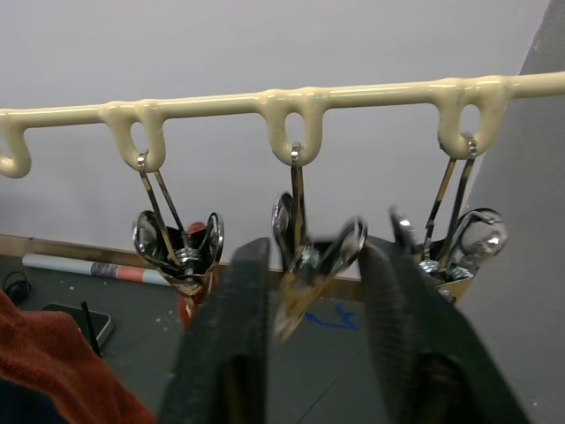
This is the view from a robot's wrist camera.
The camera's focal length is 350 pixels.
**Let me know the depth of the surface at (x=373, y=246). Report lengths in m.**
0.091 metres

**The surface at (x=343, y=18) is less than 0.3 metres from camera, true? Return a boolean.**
False

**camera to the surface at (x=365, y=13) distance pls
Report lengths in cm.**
64.8 centimetres

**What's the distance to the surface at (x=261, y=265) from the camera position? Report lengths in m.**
0.083 metres

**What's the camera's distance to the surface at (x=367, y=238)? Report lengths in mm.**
96 millimetres

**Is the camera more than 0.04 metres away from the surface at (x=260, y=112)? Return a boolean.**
True

